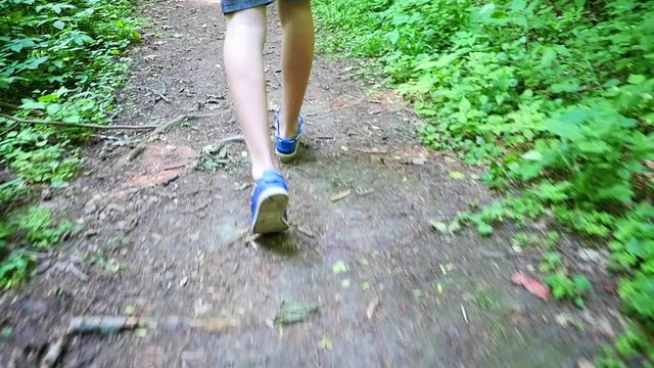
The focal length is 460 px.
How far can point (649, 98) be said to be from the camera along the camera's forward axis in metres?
2.16

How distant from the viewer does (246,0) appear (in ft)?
5.38

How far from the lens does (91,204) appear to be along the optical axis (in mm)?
1906

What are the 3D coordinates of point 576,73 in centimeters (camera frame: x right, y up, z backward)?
(142, 63, -263)

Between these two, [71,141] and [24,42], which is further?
[24,42]

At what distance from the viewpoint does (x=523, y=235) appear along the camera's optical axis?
1.65m

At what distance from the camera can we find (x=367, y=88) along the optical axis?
3.24 m

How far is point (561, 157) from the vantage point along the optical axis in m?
1.89

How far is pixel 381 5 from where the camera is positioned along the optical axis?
471 centimetres

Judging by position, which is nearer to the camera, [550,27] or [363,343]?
[363,343]

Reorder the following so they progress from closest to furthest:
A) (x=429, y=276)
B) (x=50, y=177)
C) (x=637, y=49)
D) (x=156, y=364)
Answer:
(x=156, y=364), (x=429, y=276), (x=50, y=177), (x=637, y=49)

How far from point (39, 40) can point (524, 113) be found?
3401mm

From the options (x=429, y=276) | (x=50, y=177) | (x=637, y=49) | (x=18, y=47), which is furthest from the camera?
(x=18, y=47)

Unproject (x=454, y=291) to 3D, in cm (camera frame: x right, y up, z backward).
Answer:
(40, -34, -146)

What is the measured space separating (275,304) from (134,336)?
16.2 inches

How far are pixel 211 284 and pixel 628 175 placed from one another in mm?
1544

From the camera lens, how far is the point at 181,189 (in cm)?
205

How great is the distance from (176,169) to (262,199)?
2.86ft

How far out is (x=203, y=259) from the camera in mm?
1640

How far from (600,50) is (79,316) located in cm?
299

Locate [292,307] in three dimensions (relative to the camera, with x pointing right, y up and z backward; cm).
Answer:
(-11, -38, -143)

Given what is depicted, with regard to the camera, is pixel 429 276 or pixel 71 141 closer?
pixel 429 276

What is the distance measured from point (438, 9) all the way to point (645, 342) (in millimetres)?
3230
